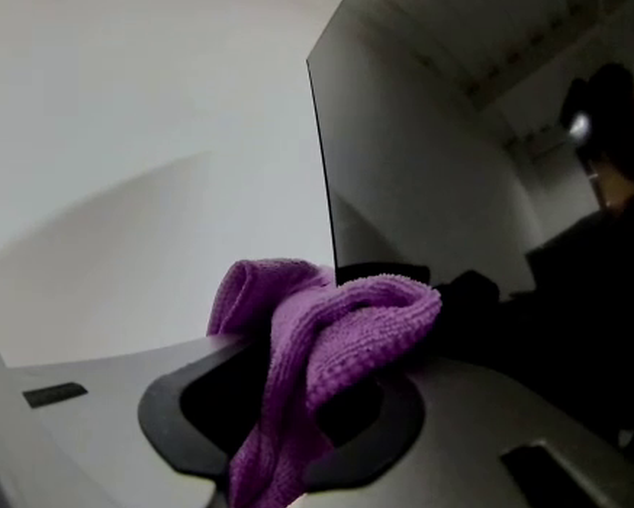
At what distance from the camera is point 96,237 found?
0.16m

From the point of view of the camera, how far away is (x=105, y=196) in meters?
0.16

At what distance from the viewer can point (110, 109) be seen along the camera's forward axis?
0.559ft

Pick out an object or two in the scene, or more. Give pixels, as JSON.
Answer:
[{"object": "purple cloth", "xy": [308, 367]}]

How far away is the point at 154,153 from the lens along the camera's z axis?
19.6 cm

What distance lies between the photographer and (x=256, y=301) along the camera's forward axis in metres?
0.10
